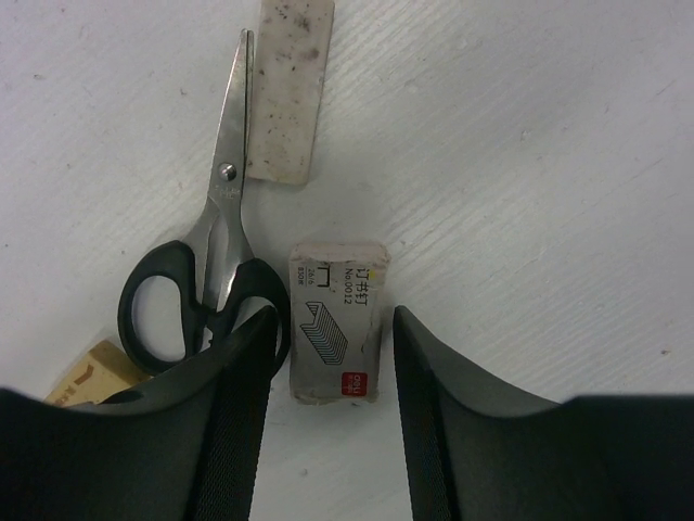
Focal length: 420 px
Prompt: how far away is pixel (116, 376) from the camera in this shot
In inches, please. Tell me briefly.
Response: The z-distance from the camera to pixel (116, 376) is 5.6 in.

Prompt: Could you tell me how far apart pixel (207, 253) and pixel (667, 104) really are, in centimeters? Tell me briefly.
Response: Measured in 3D, the distance from pixel (207, 253) to pixel (667, 104) is 16.4 cm.

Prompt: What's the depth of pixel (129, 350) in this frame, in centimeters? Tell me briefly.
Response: The range from the camera to pixel (129, 350) is 14.6 cm.

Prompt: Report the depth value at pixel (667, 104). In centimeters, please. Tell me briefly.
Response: In this image, the depth of pixel (667, 104) is roughly 14.2 cm.

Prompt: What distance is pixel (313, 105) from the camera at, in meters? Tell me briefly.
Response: The distance from the camera to pixel (313, 105) is 0.126 m.

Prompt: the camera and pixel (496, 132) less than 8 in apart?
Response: yes

